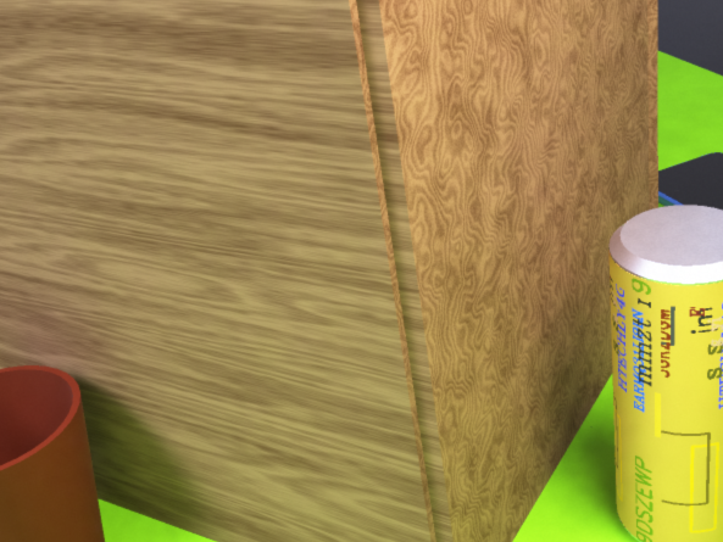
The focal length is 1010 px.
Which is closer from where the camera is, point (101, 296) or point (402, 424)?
point (402, 424)

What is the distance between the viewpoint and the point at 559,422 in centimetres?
44.9

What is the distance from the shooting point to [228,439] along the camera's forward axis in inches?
15.90

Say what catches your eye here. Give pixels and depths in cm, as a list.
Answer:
- can (685,375): 35.2 cm
- cup (17,503): 39.3 cm

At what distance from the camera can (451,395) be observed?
1.141 ft

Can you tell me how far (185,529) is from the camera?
456mm

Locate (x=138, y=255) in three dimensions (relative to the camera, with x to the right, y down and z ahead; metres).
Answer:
(-0.082, -0.006, 0.375)

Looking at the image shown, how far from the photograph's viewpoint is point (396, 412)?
1.128ft

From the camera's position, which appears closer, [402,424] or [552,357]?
[402,424]

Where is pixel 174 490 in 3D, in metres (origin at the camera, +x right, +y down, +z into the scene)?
(-0.081, 0.095, 0.445)

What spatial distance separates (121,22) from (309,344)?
122 millimetres

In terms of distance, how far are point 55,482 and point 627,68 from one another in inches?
11.92

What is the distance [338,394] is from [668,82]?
23.02 inches

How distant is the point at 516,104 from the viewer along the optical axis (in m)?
0.357

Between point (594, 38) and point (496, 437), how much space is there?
169 mm

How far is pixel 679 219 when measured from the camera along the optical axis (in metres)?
0.362

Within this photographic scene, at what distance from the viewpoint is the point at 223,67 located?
12.07 inches

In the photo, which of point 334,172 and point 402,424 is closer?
point 334,172
